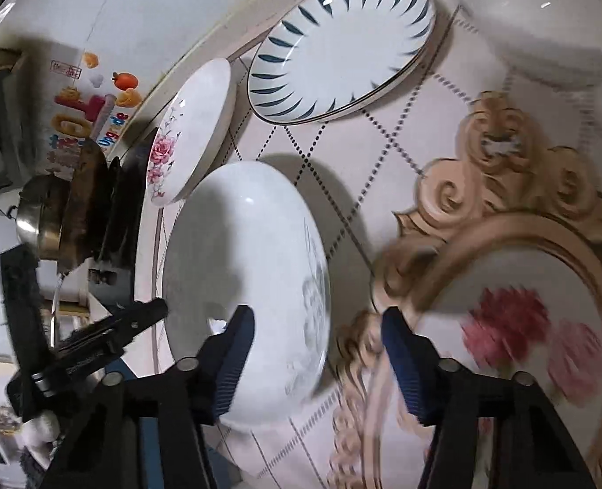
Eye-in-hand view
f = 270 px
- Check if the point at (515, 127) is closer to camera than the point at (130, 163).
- Yes
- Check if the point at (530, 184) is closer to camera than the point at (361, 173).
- Yes
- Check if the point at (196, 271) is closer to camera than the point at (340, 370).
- No
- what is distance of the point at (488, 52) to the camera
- Around 115 mm
